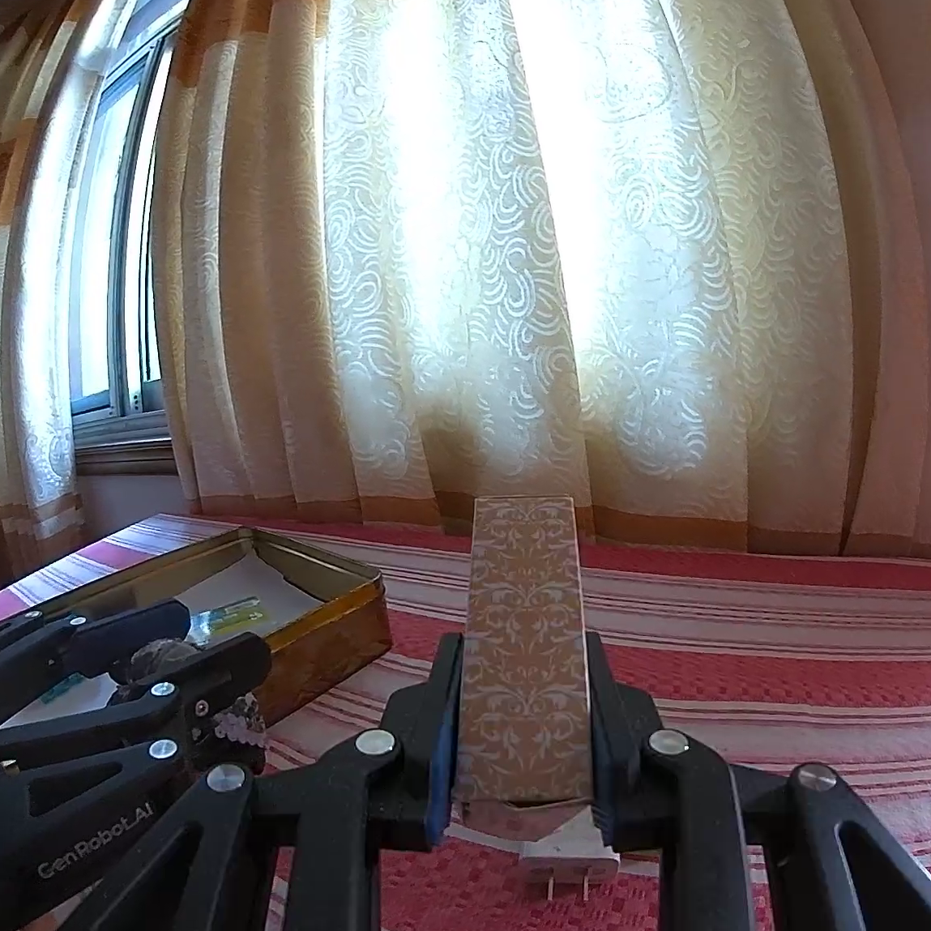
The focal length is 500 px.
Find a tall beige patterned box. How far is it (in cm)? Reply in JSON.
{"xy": [525, 693], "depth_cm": 9.2}
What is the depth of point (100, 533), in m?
0.777
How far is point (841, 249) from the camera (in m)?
0.317
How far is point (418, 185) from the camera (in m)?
0.425
